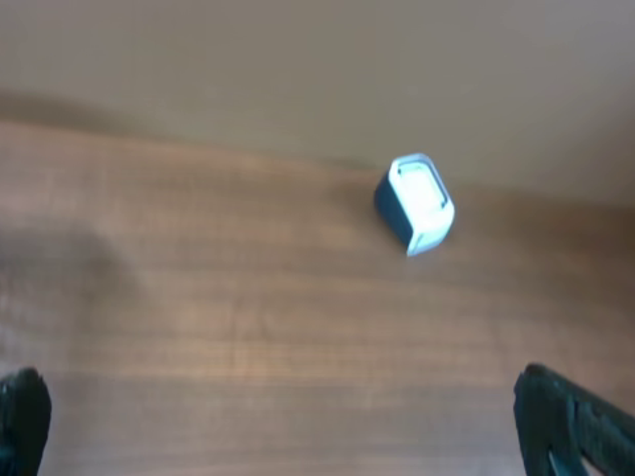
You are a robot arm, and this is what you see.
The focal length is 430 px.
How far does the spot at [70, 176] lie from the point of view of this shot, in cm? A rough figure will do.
~57 cm
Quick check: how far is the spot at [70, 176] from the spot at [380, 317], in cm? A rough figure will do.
~47 cm
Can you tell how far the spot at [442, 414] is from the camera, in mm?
~515 mm
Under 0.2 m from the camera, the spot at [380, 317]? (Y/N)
N
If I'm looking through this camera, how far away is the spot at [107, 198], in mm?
~567 mm
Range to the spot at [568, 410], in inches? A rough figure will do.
~3 in
